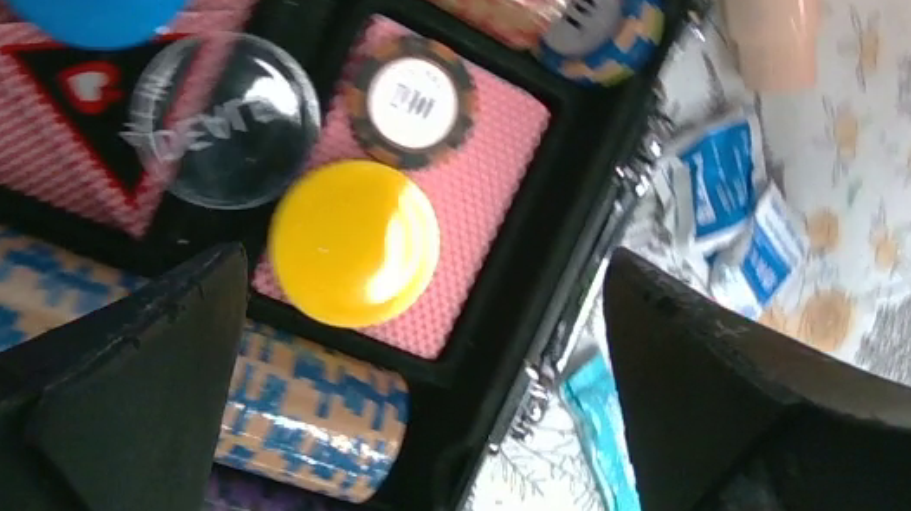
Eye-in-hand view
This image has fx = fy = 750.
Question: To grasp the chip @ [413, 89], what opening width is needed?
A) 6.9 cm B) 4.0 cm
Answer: B

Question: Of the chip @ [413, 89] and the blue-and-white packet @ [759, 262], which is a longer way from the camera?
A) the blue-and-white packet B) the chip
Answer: A

